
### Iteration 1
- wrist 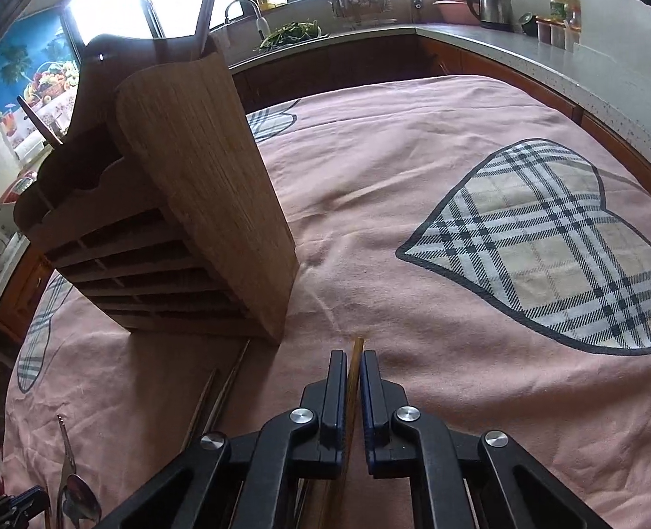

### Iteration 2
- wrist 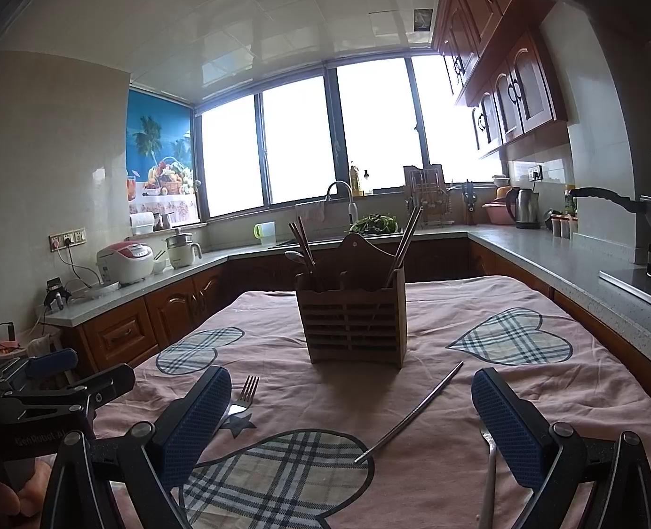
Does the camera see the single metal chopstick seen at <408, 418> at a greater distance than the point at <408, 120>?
No.

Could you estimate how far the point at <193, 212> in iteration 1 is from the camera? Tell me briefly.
It's 0.090 meters away.

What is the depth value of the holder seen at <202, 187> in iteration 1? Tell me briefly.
Around 0.093 meters.

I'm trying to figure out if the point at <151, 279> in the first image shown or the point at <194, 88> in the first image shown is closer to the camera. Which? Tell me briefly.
It looks like the point at <194, 88> in the first image shown is nearer.

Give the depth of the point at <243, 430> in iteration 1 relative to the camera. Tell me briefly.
Depth: 0.119 meters.

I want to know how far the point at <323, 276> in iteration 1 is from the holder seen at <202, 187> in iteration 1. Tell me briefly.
It comes to 0.093 meters.

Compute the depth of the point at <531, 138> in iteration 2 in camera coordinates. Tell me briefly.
Depth: 1.035 meters.

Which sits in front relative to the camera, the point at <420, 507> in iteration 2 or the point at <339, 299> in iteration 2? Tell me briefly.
The point at <420, 507> in iteration 2 is closer.

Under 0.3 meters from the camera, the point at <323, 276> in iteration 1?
Yes.

